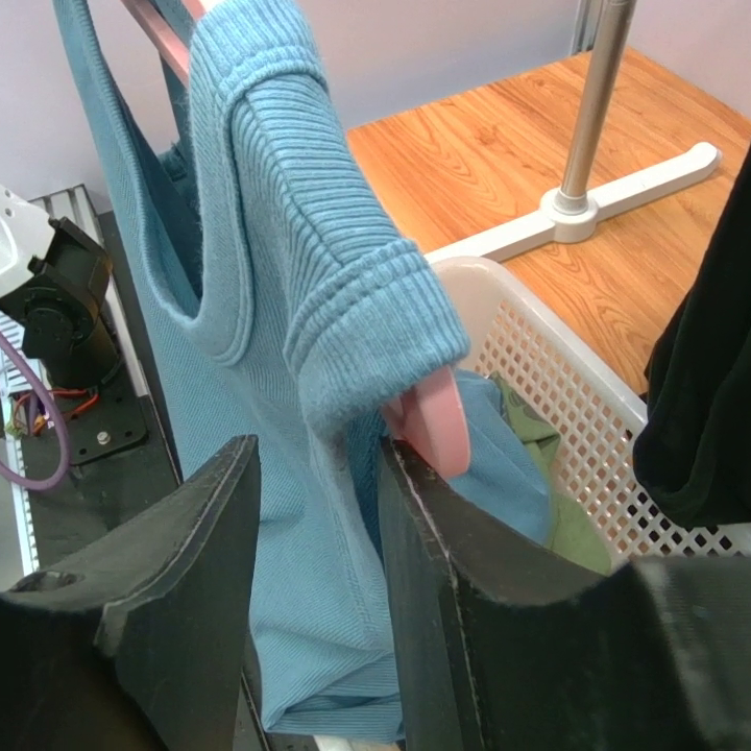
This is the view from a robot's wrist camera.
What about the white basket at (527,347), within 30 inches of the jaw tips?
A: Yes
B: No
A: Yes
